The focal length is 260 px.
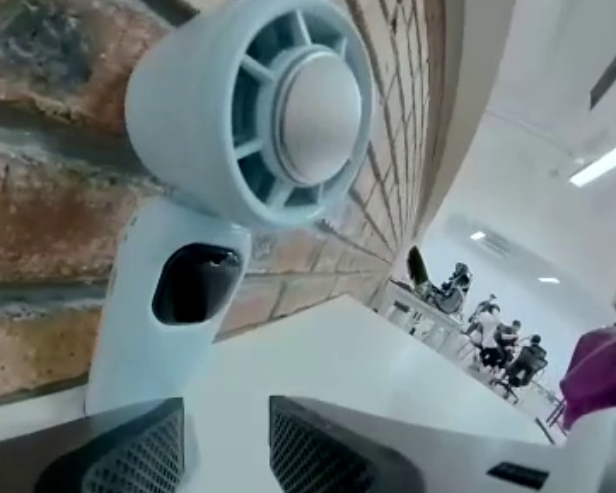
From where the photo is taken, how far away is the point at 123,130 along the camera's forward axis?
0.248ft

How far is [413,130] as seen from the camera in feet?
1.888

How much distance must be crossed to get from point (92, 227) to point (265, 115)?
0.078 meters

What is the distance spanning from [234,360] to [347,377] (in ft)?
0.481

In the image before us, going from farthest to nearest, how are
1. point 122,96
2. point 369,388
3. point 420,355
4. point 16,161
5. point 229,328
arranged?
point 420,355, point 369,388, point 229,328, point 122,96, point 16,161

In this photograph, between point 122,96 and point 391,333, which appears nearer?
point 122,96

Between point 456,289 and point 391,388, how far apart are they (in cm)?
190.6

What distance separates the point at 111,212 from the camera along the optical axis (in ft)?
0.272

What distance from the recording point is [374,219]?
0.582 m

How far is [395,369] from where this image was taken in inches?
15.21

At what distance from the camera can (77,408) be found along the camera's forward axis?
0.077 meters

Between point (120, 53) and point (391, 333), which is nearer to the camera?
point (120, 53)

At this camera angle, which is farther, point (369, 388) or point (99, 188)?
point (369, 388)

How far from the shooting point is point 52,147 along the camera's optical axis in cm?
5.4

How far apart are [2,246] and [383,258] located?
1249 millimetres

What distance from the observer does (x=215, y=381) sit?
16.1cm

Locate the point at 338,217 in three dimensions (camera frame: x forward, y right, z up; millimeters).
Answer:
(343, 39, 37)

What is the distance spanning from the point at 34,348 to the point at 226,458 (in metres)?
0.116

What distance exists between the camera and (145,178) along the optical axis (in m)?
0.092

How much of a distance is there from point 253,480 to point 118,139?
18.0 cm

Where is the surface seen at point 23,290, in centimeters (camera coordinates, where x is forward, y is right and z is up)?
(5.6, -10.2, -1.4)

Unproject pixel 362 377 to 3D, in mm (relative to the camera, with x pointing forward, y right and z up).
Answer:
(303, 74, -157)

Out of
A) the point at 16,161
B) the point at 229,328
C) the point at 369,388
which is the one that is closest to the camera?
the point at 16,161
